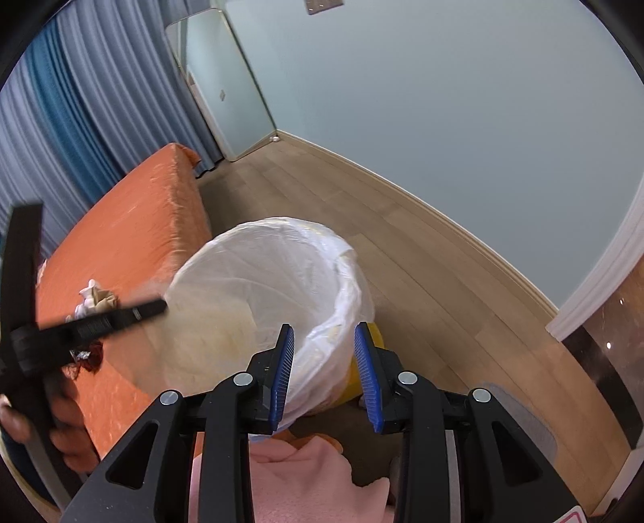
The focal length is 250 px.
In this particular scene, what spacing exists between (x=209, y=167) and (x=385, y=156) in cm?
153.6

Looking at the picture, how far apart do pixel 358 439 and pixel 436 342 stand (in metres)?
0.354

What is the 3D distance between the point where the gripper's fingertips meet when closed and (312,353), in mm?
77

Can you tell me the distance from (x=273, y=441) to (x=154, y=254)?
0.415m

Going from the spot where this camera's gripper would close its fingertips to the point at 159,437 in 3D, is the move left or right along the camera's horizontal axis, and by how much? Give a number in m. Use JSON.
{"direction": "left", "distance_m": 0.046}

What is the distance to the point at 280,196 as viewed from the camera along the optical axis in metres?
1.307

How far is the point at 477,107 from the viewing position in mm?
464

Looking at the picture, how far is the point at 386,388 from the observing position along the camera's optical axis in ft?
0.253

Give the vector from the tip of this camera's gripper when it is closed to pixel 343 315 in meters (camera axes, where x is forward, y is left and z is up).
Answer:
(0.085, -0.017, -0.003)

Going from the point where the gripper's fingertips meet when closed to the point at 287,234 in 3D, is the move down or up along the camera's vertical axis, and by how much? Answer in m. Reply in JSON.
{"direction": "up", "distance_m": 0.084}

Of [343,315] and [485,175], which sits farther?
[485,175]

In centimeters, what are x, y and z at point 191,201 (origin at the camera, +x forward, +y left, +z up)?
(79.3, 47.3, 24.9)

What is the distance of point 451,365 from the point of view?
599mm

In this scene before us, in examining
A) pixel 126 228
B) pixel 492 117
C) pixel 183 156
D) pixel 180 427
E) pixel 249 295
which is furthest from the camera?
pixel 183 156

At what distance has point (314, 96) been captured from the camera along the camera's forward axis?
1103 mm

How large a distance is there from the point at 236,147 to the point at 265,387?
2218 mm

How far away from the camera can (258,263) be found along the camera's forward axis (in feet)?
1.221

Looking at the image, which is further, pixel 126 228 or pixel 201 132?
pixel 201 132

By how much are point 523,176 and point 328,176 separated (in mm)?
1023

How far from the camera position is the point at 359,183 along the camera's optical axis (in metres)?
1.205

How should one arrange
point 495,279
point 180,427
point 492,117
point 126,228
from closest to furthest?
point 180,427 < point 492,117 < point 126,228 < point 495,279

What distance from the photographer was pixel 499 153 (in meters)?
0.499

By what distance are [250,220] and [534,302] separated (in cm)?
129.3

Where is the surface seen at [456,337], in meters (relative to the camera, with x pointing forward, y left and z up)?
(0.645, -0.396, -0.198)

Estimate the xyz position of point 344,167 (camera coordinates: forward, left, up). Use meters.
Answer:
(1.294, -0.120, 0.567)

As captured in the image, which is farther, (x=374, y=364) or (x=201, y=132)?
(x=201, y=132)

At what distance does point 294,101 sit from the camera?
52.39 inches
